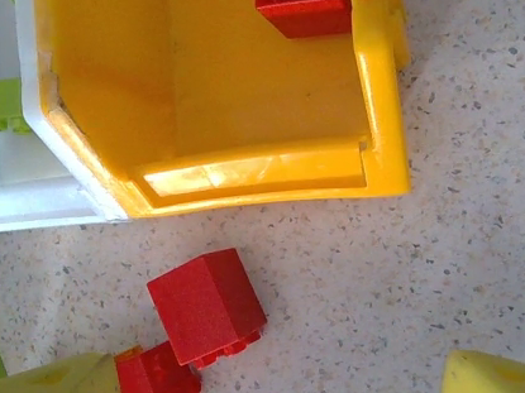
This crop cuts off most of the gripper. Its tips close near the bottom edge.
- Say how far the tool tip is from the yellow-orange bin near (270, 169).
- 10.3 cm.
